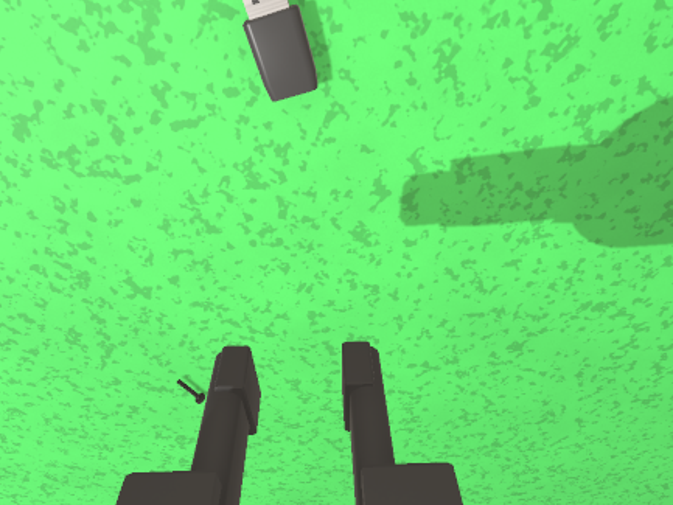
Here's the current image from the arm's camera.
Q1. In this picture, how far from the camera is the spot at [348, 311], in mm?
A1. Around 233 millimetres.

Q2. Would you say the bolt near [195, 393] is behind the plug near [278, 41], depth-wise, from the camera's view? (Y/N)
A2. Y

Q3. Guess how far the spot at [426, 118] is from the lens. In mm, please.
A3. Estimated at 166 millimetres.

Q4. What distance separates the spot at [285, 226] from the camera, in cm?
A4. Approximately 19.6 centimetres.

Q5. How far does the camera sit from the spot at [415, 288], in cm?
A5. Around 22.4 centimetres.

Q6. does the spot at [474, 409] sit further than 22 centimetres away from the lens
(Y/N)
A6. Y

